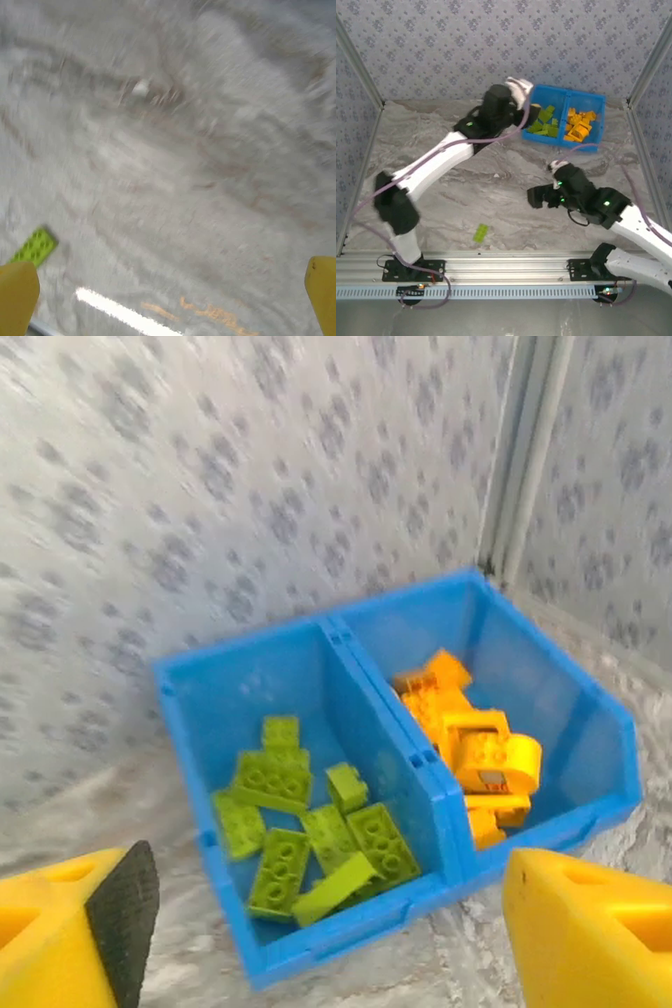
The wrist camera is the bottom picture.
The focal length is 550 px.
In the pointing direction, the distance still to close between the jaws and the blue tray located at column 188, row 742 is 25.9 centimetres.
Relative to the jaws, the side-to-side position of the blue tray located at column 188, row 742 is 9.6 centimetres left.
